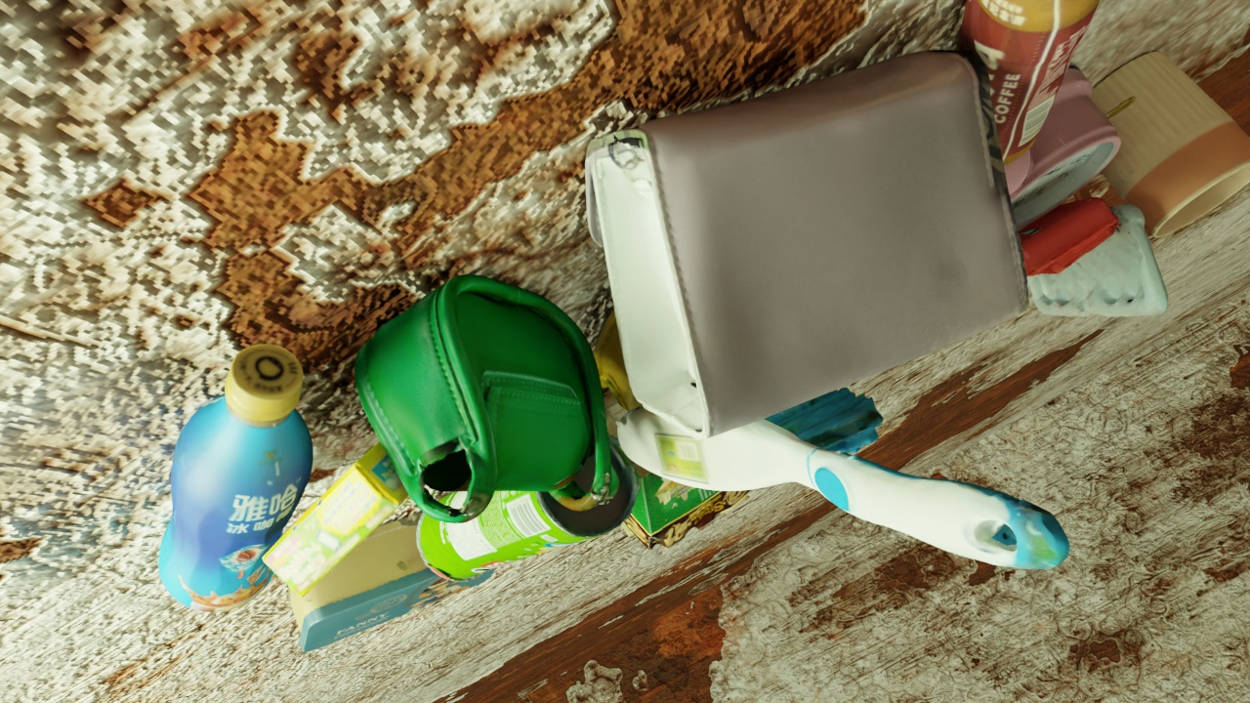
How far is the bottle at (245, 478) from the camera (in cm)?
45.9
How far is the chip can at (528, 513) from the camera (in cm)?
62.6
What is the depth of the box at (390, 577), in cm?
73.8
